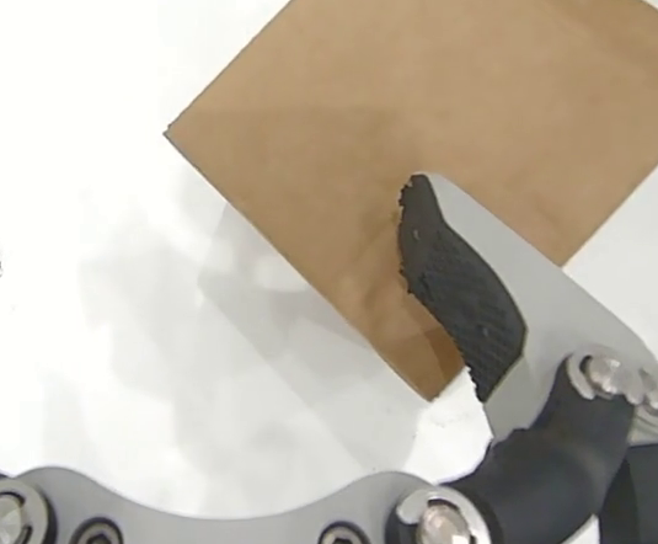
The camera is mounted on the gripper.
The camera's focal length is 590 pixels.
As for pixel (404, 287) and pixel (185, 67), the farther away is pixel (185, 67).
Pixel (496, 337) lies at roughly 3.9 inches from the camera.
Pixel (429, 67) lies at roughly 5.2 inches from the camera.
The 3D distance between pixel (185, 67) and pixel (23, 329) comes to 4.6 inches.
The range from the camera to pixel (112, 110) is 8.5 inches.
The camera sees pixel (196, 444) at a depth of 8.1 inches.
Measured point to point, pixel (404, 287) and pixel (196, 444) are 4.3 inches apart.
